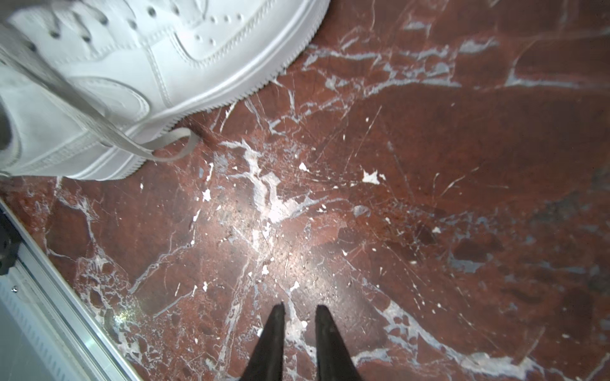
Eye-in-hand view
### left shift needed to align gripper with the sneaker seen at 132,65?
yes

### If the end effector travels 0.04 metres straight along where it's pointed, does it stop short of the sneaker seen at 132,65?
yes

